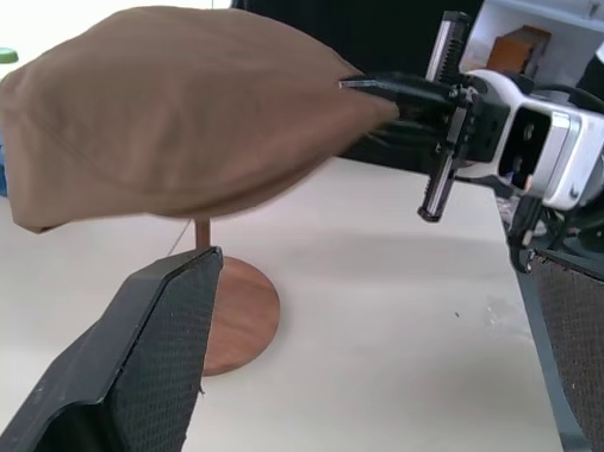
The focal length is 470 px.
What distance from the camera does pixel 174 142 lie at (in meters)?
0.243

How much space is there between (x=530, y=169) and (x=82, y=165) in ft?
0.758

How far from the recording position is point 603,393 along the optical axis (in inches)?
2.91

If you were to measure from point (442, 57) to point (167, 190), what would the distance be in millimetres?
180

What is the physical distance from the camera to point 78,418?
0.194 ft

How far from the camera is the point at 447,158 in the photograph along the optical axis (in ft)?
0.865

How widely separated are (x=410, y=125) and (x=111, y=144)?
0.163 metres

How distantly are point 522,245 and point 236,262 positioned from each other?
29.7cm

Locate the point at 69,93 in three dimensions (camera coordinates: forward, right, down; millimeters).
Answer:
(247, -119, -68)

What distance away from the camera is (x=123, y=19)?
293mm

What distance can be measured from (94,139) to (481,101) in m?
0.205

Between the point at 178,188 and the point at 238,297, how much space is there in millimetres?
217

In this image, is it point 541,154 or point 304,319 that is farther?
point 304,319

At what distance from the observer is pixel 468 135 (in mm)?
254

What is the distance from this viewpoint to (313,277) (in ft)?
1.627

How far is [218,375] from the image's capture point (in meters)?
0.386

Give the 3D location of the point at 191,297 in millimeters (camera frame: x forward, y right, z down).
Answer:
(87, -20, 13)

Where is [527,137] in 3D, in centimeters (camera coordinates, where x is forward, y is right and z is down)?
(23.7, 11.7, -4.6)

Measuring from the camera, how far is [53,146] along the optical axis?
250mm

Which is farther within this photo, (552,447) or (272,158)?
(552,447)

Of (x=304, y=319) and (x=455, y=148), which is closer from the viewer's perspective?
(x=455, y=148)
